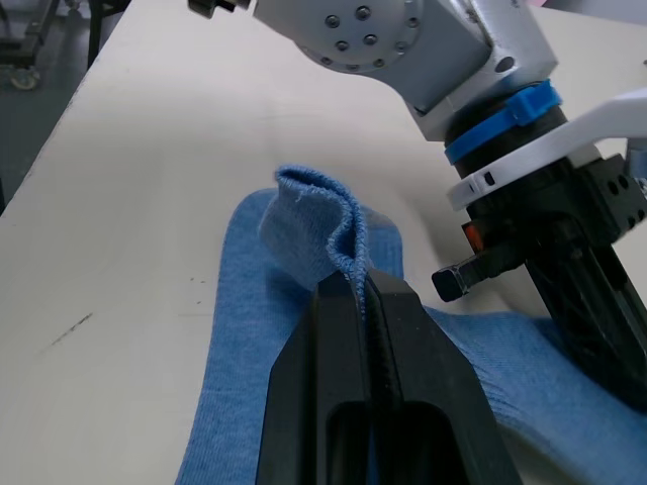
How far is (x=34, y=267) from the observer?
156 mm

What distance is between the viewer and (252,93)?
0.269 meters

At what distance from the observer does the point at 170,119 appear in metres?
0.234

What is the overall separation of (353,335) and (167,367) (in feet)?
0.316

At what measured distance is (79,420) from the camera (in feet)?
0.405

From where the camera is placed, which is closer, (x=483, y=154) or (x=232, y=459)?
(x=232, y=459)

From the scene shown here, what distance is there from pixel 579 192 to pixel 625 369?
0.069m

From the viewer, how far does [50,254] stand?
0.528ft

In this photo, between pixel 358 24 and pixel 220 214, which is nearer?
pixel 358 24

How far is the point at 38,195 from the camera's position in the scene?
18.0 centimetres

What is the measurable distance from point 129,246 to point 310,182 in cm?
10.5

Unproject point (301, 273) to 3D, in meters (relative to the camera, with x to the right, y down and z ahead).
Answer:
(-0.007, 0.010, 0.129)

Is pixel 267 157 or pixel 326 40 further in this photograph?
pixel 267 157

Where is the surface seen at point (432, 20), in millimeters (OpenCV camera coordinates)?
(43, -86, 152)

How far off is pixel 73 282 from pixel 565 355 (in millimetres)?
201

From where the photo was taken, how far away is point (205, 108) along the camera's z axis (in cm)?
24.8

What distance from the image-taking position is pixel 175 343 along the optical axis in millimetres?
145

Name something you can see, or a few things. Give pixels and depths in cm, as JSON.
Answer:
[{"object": "blue sock", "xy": [304, 227], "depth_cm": 11.0}]
